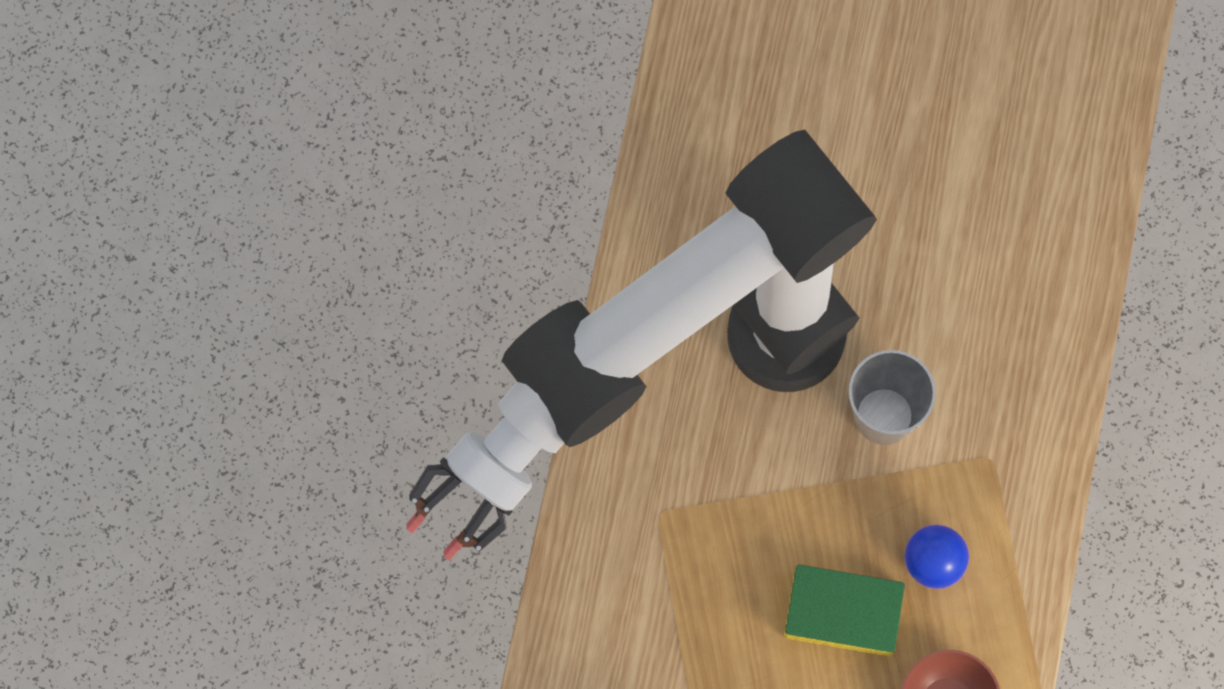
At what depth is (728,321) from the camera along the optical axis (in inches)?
135.04

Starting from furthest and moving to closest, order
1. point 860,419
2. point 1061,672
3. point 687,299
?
1. point 1061,672
2. point 860,419
3. point 687,299

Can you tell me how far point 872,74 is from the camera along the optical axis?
11.597ft

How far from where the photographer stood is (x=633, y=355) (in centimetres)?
305.1

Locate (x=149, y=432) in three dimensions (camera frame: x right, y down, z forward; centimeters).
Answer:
(-58.5, 11.1, 407.8)

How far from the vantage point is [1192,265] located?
4.132 meters

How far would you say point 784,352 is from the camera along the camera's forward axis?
330.7 centimetres

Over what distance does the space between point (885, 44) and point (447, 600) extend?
37.41 inches

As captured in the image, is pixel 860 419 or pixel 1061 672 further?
pixel 1061 672

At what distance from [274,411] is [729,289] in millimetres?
1215

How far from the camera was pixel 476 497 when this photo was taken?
4.055m

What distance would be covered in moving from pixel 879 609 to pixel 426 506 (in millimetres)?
519

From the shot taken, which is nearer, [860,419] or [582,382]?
[582,382]

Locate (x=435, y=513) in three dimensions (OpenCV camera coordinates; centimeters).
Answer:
(-22.1, 21.2, 405.0)

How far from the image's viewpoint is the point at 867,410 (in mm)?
3432

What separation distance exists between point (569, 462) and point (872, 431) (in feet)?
1.074

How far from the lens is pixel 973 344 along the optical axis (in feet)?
11.335
